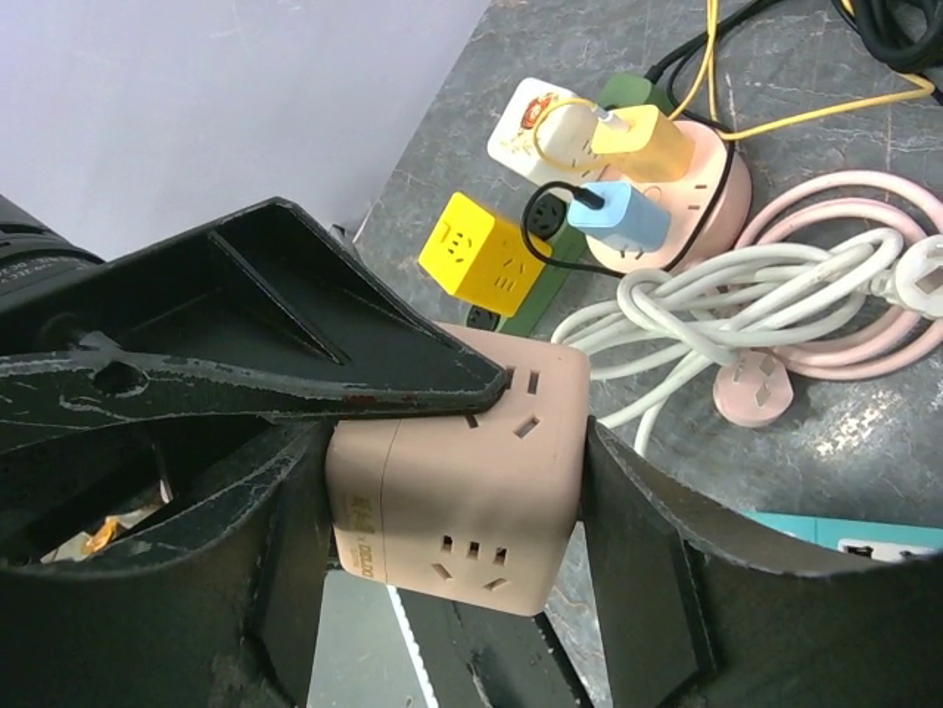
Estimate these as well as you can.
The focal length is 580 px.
Query: To nudge the teal power strip with the gripper, which way should the gripper head, right or left, from the camera's view?
Result: Right.
Query: Suppose the lens faces north horizontally: is the pink plug more to the east or west of the image centre?
Result: East.
Query: Reading the photo right to left like a line of Arabic text, do you come to the pink plug before or after the photo's centre?
Result: Before.
Query: Would swinging the camera left bring the teal power strip closer to the middle of the image?
Result: No.
